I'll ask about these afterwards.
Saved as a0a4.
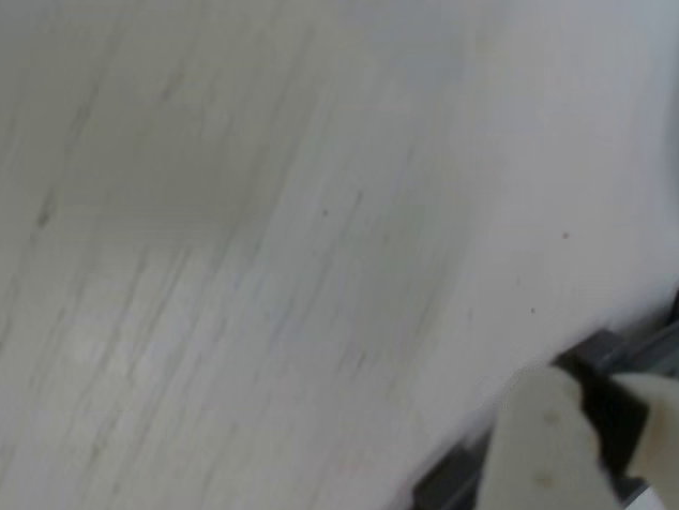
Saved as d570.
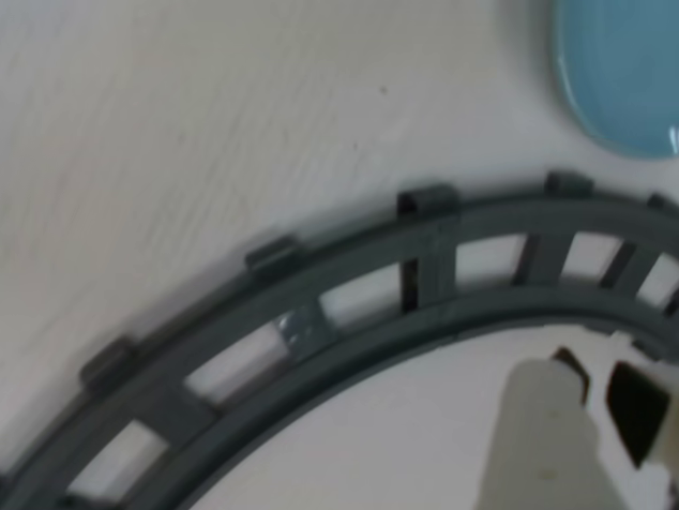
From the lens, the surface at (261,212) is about 107 millimetres away.
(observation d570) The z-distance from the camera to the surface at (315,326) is 121 millimetres.
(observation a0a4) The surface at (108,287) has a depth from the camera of 113 millimetres.
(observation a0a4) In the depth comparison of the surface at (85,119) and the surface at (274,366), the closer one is the surface at (85,119).
